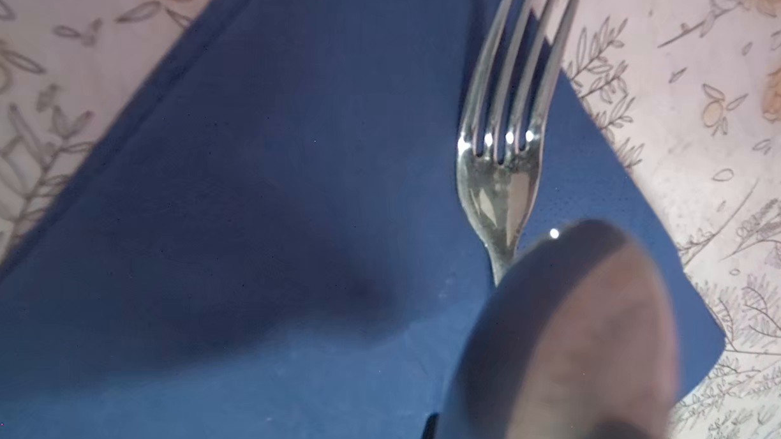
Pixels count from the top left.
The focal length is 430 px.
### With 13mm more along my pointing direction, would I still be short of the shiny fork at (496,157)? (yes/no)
yes

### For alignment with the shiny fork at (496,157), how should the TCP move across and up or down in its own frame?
right 12mm, up 48mm

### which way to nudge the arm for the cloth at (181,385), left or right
left

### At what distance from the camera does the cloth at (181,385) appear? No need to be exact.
approximately 96mm

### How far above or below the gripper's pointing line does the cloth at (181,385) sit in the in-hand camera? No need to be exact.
up 8mm

